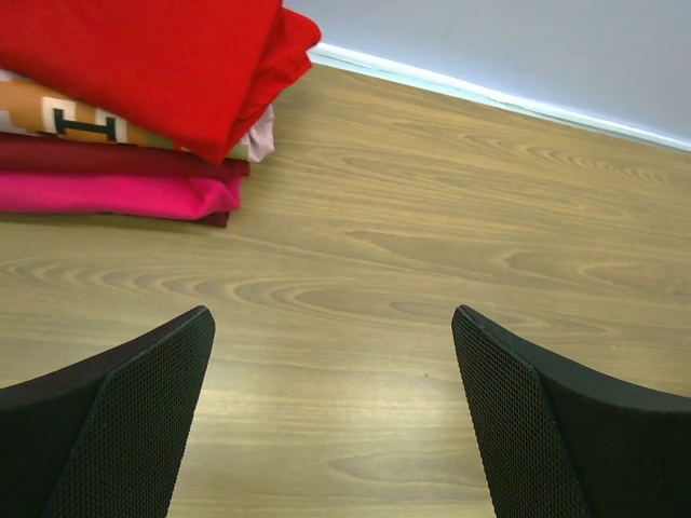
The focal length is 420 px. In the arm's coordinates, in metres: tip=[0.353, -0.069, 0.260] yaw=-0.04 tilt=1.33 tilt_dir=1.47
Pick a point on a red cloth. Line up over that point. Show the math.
Red cloth: at (23, 153)
Where the gripper would land: (267, 404)
Error right in the picture ≈ -0.210 m
Error up in the picture ≈ 0.172 m
Picture right, in the arm's axes = (cos(yaw), sin(yaw)) = (cos(-0.04), sin(-0.04)) = (0.999, -0.040)
Picture up, in the arm's axes = (-sin(yaw), cos(yaw)) = (0.040, 0.999)
Move = error right * picture right + error up * picture up = -0.210 * (0.999, -0.040) + 0.172 * (0.040, 0.999) = (-0.203, 0.180) m
New position = tip + move = (0.353, -0.069) + (-0.203, 0.180) = (0.150, 0.111) m
Distance to move = sqrt((-0.203)^2 + 0.180^2) = 0.271 m
Lined up to begin with (within 0.02 m)? 0.271 >= 0.02, so no
